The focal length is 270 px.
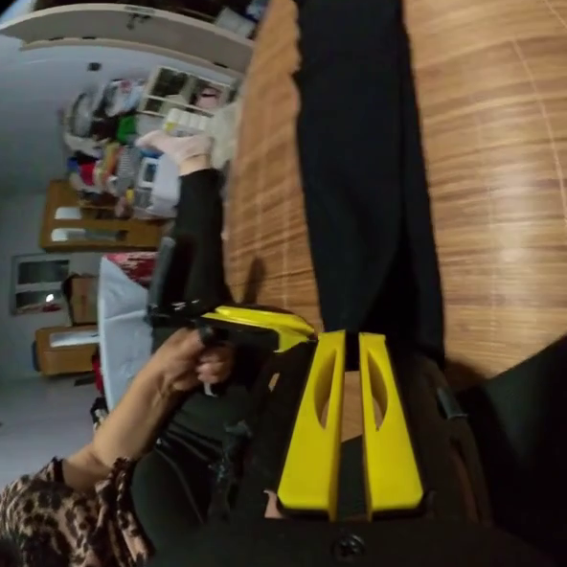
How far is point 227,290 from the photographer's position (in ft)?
1.71

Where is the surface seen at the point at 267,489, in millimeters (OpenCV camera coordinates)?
(-7, 50, 54)

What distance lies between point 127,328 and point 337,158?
3.682 ft

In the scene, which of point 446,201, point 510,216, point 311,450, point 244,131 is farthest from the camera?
point 244,131

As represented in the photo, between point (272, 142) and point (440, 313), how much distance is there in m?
0.38

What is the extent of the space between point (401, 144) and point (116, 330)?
3.939 ft

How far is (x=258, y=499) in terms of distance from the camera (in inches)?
2.04

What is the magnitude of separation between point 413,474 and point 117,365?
1245mm

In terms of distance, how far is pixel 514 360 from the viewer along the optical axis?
14.3 centimetres

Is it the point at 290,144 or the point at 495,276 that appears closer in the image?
the point at 495,276

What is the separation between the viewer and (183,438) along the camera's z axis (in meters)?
0.35

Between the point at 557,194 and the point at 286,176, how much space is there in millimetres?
334

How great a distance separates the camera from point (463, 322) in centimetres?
18.2

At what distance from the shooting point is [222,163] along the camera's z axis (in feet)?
2.45

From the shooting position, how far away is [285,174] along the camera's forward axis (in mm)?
392

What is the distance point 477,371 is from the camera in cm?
16.6

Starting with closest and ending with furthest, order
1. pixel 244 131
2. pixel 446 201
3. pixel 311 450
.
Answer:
pixel 311 450 < pixel 446 201 < pixel 244 131

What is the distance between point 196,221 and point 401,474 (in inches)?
26.09

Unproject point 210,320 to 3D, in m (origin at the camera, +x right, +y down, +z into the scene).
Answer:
(-0.082, 0.038, 0.297)

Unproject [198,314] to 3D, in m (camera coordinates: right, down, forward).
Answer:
(-0.099, 0.032, 0.310)

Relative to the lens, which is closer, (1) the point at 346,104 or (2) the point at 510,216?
(2) the point at 510,216

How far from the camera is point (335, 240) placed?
0.28 meters

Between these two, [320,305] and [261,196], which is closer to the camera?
[320,305]
